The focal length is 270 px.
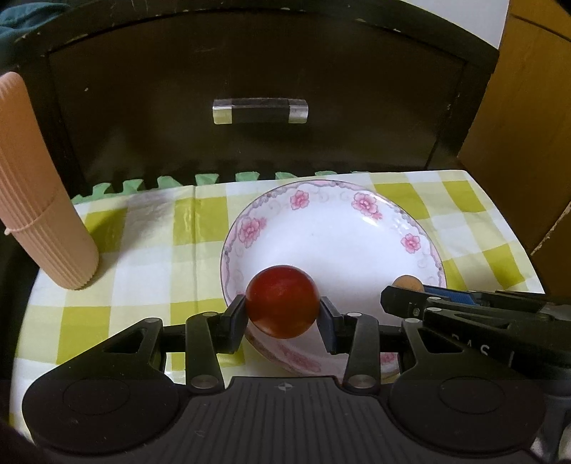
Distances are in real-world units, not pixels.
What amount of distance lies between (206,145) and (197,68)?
0.280 ft

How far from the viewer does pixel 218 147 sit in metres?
0.264

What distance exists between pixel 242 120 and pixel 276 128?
0.137 feet

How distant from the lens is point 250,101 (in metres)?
0.222

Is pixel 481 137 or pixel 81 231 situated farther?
pixel 481 137

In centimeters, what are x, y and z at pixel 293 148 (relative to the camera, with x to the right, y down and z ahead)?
(0.9, -10.1, 27.8)

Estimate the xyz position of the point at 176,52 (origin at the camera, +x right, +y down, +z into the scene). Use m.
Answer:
(-0.095, -0.166, 0.177)

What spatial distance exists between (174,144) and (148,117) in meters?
0.042

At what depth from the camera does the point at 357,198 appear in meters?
0.248

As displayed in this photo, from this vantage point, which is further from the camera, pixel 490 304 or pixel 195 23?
pixel 195 23

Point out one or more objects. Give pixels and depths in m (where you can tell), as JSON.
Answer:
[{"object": "clear-ended bar handle", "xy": [260, 110]}, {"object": "plate", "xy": [421, 235], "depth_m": 0.220}, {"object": "red fruit", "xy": [281, 302], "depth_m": 0.124}]

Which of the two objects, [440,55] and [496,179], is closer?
[440,55]

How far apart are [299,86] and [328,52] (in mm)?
45

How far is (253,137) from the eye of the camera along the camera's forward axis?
0.261m

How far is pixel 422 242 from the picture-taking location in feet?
0.713

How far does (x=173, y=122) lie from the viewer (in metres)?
0.231

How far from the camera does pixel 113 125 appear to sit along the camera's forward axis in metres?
0.217

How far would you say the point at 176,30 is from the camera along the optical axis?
160mm
